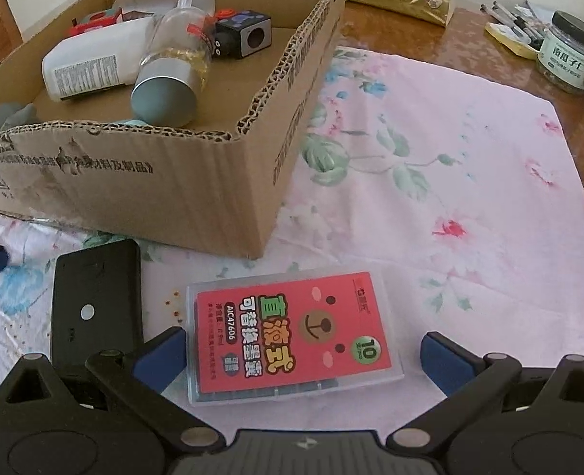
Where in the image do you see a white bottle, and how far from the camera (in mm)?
(86, 58), 198 mm

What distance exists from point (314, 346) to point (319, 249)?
52 millimetres

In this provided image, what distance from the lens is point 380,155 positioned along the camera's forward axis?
0.689 feet

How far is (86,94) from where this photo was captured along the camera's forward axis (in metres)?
0.224

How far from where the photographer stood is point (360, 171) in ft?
0.663

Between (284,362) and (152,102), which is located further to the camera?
(152,102)

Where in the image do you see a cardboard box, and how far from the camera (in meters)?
(265, 145), 0.129 meters

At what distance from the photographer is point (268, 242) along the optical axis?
17.6 cm

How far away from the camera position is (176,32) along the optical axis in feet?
0.620

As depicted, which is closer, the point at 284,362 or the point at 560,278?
the point at 284,362

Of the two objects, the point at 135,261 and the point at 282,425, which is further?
the point at 135,261

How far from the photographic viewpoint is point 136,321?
0.147 metres

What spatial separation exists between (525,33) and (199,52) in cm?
39.3

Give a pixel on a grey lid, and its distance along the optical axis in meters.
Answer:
(169,78), 0.168 meters

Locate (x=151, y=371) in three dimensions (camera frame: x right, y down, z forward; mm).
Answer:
(-44, 41, 100)

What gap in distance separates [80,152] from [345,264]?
12.7 centimetres

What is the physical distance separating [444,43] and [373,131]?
19.5cm

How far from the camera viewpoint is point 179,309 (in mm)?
157

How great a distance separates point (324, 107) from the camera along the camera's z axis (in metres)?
0.236

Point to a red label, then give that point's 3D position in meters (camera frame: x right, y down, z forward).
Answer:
(294, 339), at (0.001, 0.040, 0.139)

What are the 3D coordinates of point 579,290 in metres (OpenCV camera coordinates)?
(0.164, 0.029, 0.155)
